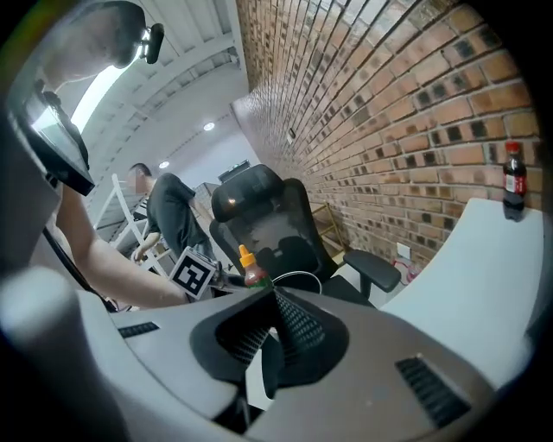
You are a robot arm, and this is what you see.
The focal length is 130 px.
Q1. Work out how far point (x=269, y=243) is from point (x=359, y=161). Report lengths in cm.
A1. Approximately 62.6 centimeters

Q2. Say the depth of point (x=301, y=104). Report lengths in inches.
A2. Approximately 26.9 inches

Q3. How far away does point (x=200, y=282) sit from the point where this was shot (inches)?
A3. Approximately 7.6 inches

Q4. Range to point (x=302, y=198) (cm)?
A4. Approximately 58.8 centimeters

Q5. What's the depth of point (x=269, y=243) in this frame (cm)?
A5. Approximately 60.8 centimeters

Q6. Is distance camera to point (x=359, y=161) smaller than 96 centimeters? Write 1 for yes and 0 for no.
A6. 1

